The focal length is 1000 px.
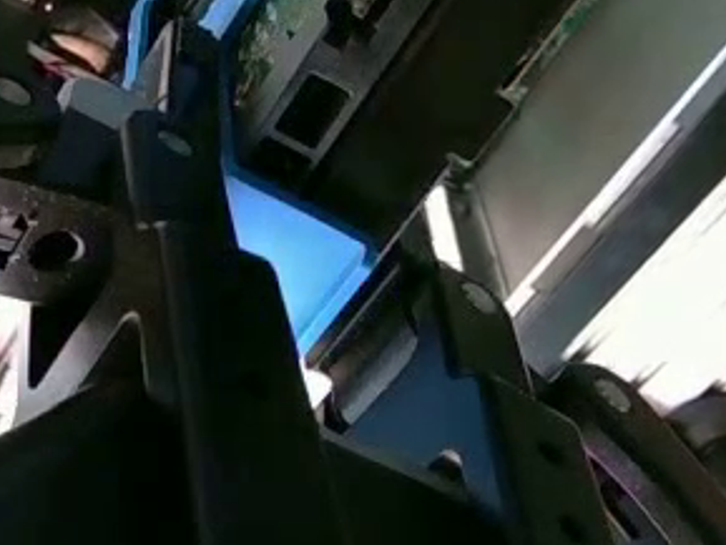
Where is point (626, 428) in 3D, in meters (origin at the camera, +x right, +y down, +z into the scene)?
(0.030, 0.018, 0.126)

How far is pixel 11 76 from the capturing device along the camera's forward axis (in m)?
0.11

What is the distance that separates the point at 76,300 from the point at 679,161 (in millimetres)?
266

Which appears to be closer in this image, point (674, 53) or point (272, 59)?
point (272, 59)

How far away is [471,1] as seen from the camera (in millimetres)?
127

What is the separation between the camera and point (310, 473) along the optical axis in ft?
0.27

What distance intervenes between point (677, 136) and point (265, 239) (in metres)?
0.23

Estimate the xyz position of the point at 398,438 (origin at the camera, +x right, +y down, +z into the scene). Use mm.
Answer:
(4, 19, 121)

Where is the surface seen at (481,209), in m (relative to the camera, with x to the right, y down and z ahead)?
(0.055, -0.031, 0.489)

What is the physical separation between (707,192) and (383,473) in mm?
276

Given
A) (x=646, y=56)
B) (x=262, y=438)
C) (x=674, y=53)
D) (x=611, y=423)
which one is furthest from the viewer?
(x=646, y=56)

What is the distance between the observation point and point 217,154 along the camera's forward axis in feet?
0.39

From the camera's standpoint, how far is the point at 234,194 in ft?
0.44

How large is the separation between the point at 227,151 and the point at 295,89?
14mm

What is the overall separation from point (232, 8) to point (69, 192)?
64 mm

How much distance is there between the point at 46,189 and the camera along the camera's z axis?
0.340 feet

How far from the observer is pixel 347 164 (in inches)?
5.43

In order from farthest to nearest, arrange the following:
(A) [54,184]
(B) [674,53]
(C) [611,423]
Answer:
(B) [674,53] > (C) [611,423] > (A) [54,184]

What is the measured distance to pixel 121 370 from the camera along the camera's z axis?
0.308 feet

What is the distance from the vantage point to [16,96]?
10.4 centimetres

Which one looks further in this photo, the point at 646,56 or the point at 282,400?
the point at 646,56

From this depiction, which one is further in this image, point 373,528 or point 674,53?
point 674,53

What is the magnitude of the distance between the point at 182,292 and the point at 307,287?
0.176 feet
